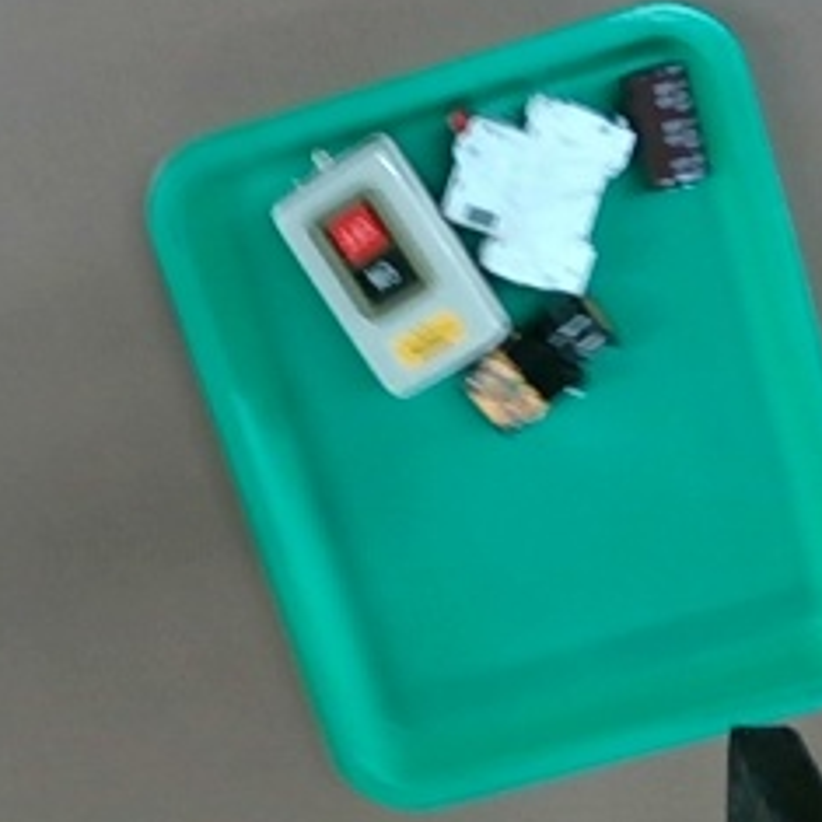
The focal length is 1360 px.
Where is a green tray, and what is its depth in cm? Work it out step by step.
Location: (645, 571)
Edge pixels: (427, 70), (623, 756)
Span in the image = √((623 − 427)² + (756 − 70)²) = 713 px
True span ≈ 32.9 cm
Distance from the camera = focal length × true span ÷ span in the image = 1360 × 32.9 ÷ 713 = 62.8 cm
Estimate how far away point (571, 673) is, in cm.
64.8
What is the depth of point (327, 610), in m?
0.63
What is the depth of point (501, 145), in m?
0.57
